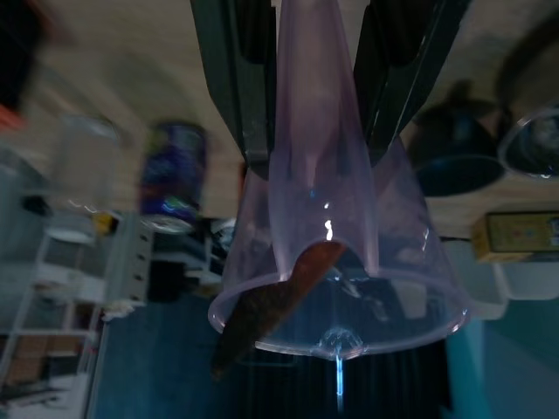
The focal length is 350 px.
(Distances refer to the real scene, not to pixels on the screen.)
The distance from the point at (121, 17) to the point at (30, 23) is 0.055 m.
In this image, the point at (354, 118) is behind the point at (445, 44) by roughly 0.024 m.
The point at (435, 38) appears at a camera distance of 0.061 m.
Of the point at (210, 31) and the point at (164, 34), the camera is closer to the point at (210, 31).
By my estimate, the point at (121, 17) is 0.232 m from the camera.
